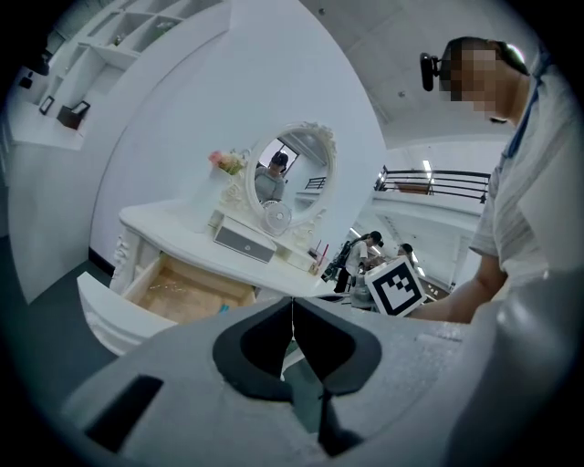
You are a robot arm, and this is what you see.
whether the surface at x=277, y=268 is farther from the viewer than the drawer at pixel x=187, y=292
Answer: yes
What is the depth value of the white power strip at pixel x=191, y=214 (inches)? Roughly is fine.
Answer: The camera can't see the white power strip from here.
